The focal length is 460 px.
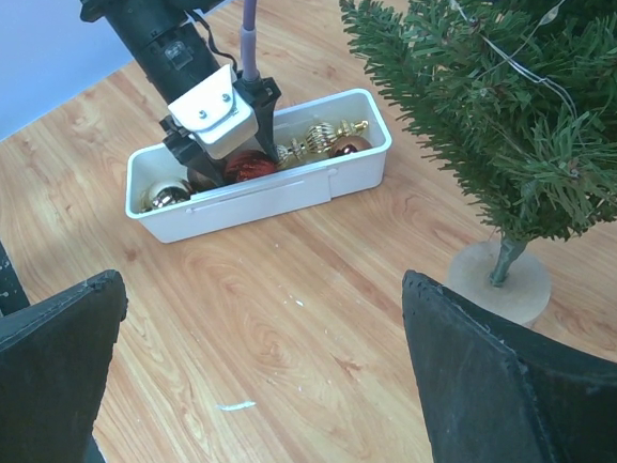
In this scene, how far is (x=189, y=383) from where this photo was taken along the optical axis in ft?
1.31

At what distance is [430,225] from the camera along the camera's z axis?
45.8cm

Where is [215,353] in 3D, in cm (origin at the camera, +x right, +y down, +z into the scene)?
(-8.5, 11.0, 41.2)

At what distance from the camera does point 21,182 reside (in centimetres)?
59.2

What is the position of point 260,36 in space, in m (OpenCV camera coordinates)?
(-0.075, -0.299, 0.698)

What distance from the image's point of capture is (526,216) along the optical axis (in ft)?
0.92

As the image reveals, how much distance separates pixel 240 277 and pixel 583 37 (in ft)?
1.20

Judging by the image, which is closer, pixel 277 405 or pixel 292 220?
pixel 277 405

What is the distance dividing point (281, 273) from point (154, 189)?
0.16 metres

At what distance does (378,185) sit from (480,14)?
0.35m

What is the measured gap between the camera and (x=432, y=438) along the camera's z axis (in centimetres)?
12.0

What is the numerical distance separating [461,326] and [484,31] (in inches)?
3.61

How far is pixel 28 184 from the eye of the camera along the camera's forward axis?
588 mm

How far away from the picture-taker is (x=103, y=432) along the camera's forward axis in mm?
384

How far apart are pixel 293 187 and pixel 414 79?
238 mm

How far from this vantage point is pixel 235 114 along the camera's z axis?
1.054 feet

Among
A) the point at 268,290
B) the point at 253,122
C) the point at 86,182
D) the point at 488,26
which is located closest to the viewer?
the point at 488,26

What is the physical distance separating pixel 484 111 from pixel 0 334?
5.91 inches

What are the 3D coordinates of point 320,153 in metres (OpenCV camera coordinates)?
(0.012, -0.086, 0.505)

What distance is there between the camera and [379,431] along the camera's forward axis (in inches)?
14.03

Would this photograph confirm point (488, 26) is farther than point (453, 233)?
No

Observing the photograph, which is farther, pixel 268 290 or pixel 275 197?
pixel 275 197

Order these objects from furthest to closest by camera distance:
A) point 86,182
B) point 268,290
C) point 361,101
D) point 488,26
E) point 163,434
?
1. point 86,182
2. point 361,101
3. point 268,290
4. point 163,434
5. point 488,26
